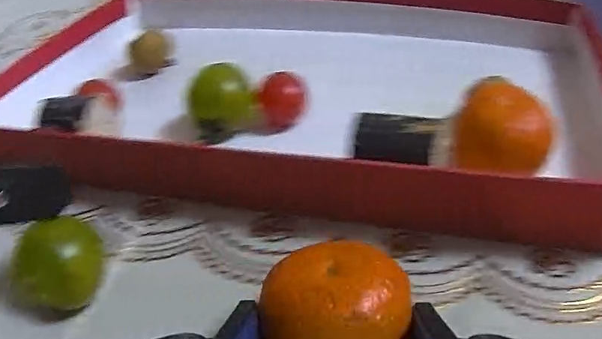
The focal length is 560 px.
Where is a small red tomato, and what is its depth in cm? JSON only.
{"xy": [282, 96], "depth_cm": 26.1}
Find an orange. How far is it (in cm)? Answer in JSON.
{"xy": [336, 310], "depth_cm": 12.5}
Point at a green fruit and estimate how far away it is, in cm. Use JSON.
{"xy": [57, 265], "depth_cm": 16.8}
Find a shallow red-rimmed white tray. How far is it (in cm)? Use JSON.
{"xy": [365, 46], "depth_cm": 34.5}
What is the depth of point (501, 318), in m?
0.174
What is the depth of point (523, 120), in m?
0.210
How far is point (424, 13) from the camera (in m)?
0.345
